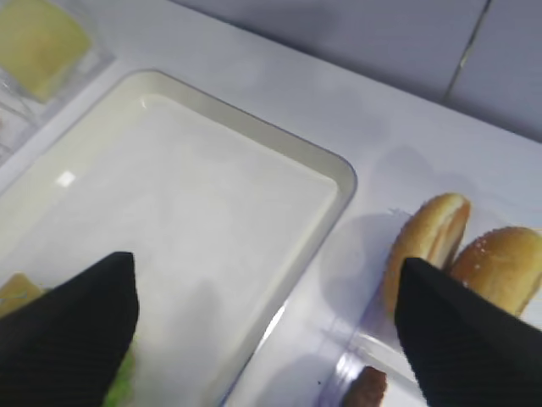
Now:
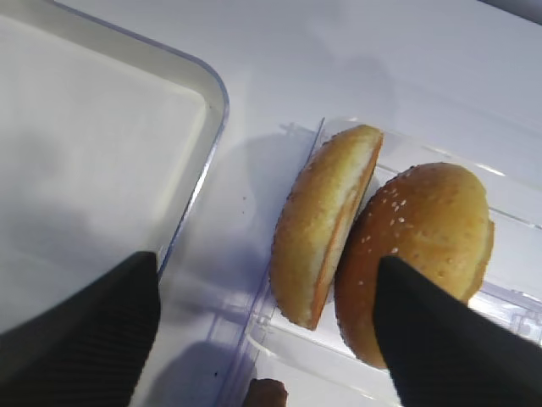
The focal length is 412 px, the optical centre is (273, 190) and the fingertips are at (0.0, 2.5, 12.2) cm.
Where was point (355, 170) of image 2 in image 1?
[446, 211]
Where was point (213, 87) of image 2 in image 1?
[348, 175]
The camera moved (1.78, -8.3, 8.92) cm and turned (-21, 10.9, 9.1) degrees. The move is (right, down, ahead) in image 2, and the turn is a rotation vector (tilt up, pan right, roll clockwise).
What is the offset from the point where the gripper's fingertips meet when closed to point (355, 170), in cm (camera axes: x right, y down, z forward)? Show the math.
In image 1: (446, 211)
Lens distortion: small
Corrected for the turn = (446, 211) rotated by (21, -10.9, -9.1) degrees = (356, 37)
Shift in y = 37 − 170 = -133 px
Pixels from centre = 37 − 190 = -153 px
Depth = (focal length × move down − pixels from centre × move ahead) / shift = (412 × (-8.3) − (-153) × 8.92) / (-133) = (-3419.6 − (-1364.76)) / (-133) = -2054.84 / (-133) = 15.4 cm
Right of the camera = (x − centre x) × depth / focal length = (355 − 273) × 15.4 / 412 = 3.1 cm
Down from the camera = (y − centre y) × depth / focal length = (170 − 190) × 15.4 / 412 = -0.7 cm
From the fingertips = (right, down, depth) − fingertips = (3.1, -0.7, 15.4) − (0.0, 2.5, 12.2) = (3.1, -3.2, 3.2) cm
Between the fingers? no
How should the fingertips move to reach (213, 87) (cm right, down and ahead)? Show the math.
In image 1: (348, 175)
Lens distortion: small
Corrected for the turn = (348, 175) rotated by (21, -10.9, -9.1) degrees = (255, 10)
Shift in y = 10 − 87 = -77 px
Pixels from centre = 10 − 190 = -180 px
Depth = (focal length × move down − pixels from centre × move ahead) / shift = (412 × (-8.3) − (-180) × 8.92) / (-77) = (-3419.6 − (-1605.6)) / (-77) = -1814 / (-77) = 23.6 cm
Right of the camera = (x − centre x) × depth / focal length = (213 − 273) × 23.6 / 412 = -3.4 cm
Down from the camera = (y − centre y) × depth / focal length = (87 − 190) × 23.6 / 412 = -5.9 cm
From the fingertips = (right, down, depth) − fingertips = (-3.4, -5.9, 23.6) − (0.0, 2.5, 12.2) = (-3.4, -8.4, 11.4) cm
Between the fingers? no
